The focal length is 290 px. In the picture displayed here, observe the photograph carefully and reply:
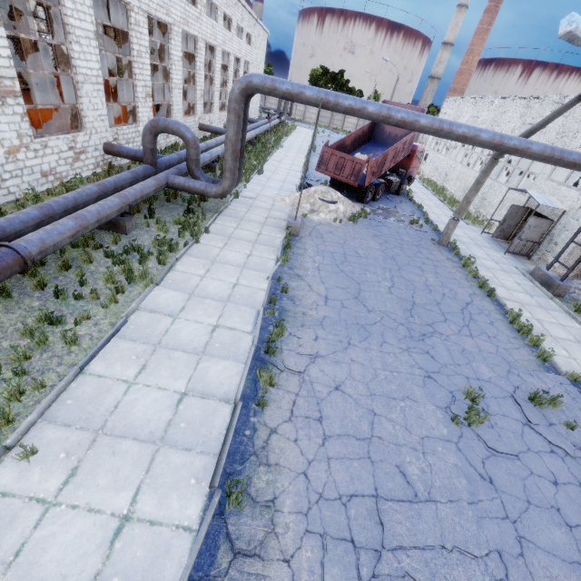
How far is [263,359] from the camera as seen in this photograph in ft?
21.7

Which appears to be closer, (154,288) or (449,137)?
(154,288)

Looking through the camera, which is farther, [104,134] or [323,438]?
[104,134]

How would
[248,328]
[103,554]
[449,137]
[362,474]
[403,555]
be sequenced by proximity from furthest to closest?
[449,137]
[248,328]
[362,474]
[403,555]
[103,554]

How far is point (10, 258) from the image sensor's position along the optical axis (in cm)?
602

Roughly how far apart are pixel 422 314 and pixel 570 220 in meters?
11.7

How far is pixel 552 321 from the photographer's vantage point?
11039 mm

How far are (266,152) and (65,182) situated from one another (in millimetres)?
17250

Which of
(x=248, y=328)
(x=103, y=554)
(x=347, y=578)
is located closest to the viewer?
(x=103, y=554)

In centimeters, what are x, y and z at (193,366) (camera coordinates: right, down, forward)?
(-206, 161, 618)

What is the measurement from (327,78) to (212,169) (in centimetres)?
5646

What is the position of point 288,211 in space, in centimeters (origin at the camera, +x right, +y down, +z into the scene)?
(-12, -415, 1520)

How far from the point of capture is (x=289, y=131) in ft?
138

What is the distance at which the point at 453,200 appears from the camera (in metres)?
25.1

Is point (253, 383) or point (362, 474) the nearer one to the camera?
point (362, 474)

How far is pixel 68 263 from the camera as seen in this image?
25.8 feet

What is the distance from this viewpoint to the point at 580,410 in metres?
7.42

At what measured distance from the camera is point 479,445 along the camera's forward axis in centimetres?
600

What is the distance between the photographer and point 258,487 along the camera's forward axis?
15.0 ft

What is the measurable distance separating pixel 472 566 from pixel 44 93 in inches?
898

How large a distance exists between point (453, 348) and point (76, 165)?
16.5 meters

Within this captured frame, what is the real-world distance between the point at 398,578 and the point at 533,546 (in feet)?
8.25

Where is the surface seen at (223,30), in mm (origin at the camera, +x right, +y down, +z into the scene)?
(-5968, -23264, 25984)
